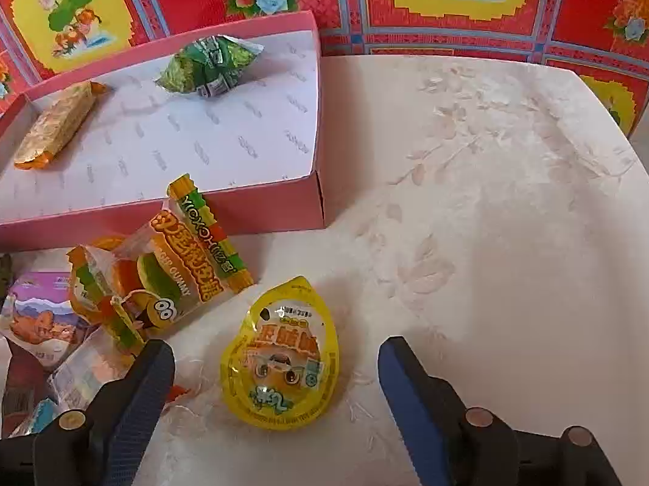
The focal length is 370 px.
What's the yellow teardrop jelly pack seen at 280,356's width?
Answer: about 3.6cm
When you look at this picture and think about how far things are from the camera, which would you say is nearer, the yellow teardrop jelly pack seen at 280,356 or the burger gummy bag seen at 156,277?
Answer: the yellow teardrop jelly pack
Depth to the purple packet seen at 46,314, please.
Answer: about 14.3cm
